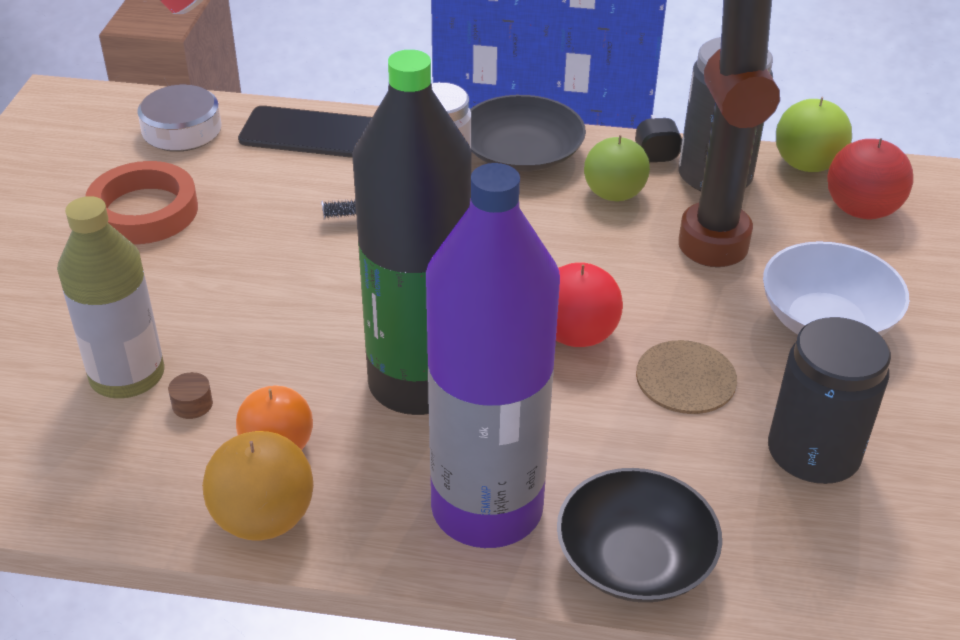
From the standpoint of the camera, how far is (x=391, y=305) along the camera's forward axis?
96.1 cm

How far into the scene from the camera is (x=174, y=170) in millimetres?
1253

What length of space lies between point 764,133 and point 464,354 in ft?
6.905

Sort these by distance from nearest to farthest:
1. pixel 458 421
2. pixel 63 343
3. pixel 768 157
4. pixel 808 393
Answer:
pixel 458 421
pixel 808 393
pixel 63 343
pixel 768 157

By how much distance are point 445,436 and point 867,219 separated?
0.586m

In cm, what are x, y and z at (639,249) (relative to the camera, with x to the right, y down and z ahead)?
(15.5, -6.8, 120.6)

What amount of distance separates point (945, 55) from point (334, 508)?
2.535 m

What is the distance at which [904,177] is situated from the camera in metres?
1.200

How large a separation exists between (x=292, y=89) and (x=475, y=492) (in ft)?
6.988

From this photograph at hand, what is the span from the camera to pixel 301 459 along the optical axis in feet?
3.025

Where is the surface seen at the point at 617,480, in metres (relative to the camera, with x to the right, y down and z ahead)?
(0.106, 0.124, 0.956)

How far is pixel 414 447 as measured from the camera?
39.85 inches

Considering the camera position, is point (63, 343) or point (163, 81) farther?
point (163, 81)

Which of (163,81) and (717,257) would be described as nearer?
(717,257)

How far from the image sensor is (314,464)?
3.272ft

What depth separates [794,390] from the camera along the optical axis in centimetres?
94.2

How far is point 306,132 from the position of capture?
1.334m

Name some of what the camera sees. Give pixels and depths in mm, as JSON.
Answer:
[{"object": "bowl", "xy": [639, 534], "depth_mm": 944}, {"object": "cylinder", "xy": [190, 395], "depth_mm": 1023}]
